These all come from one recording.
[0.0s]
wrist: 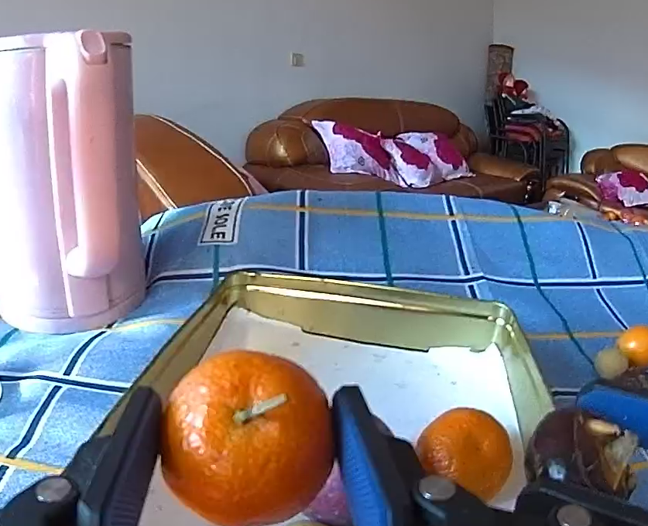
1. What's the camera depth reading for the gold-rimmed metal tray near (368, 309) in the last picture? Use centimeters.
32.1 centimetres
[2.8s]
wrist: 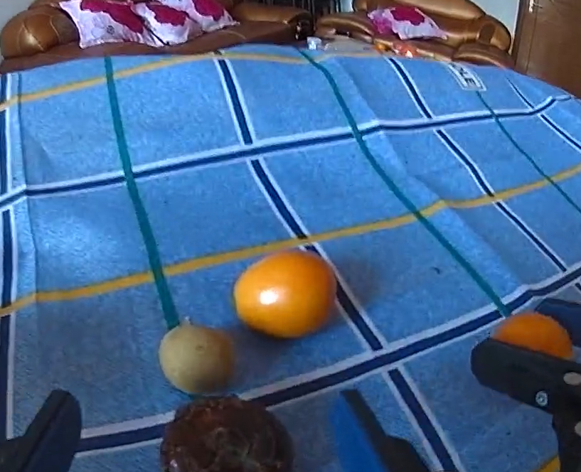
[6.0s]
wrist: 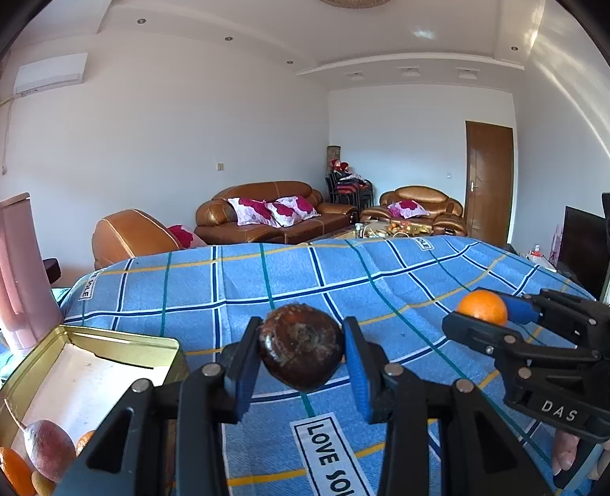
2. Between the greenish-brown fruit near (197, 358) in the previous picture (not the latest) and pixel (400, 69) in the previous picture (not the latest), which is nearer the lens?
The greenish-brown fruit near (197, 358) in the previous picture (not the latest)
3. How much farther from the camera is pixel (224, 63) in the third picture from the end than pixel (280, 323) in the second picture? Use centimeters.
237.0 centimetres
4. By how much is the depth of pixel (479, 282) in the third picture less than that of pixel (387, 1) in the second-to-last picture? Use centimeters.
288.7 centimetres
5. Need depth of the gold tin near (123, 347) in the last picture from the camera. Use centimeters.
18.3 centimetres
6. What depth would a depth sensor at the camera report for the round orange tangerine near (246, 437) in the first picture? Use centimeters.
9.7 centimetres
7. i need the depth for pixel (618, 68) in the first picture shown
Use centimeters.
339.9 centimetres
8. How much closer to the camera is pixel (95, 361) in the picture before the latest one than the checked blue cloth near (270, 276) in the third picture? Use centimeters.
19.5 centimetres
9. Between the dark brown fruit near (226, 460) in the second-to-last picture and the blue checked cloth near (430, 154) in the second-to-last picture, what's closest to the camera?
The dark brown fruit
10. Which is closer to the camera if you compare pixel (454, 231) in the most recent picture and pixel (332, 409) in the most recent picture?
Pixel (332, 409) in the most recent picture
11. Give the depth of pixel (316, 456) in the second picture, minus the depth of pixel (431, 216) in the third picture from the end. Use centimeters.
-34.1 centimetres
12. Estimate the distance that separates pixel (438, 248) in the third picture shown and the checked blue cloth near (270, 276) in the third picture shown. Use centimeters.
33.4 centimetres
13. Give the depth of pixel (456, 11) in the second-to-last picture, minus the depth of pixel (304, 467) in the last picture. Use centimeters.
296.0 centimetres
